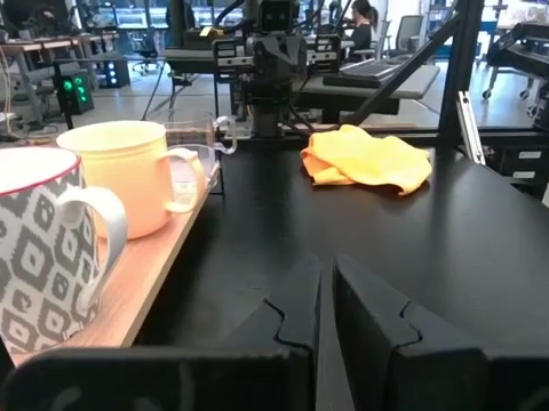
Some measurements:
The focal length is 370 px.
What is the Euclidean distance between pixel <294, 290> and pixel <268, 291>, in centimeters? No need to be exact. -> 26 centimeters
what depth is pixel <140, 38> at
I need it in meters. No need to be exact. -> 4.61 meters
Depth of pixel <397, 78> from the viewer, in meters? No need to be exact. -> 0.72 meters
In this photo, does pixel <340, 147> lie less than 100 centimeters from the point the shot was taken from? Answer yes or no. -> yes
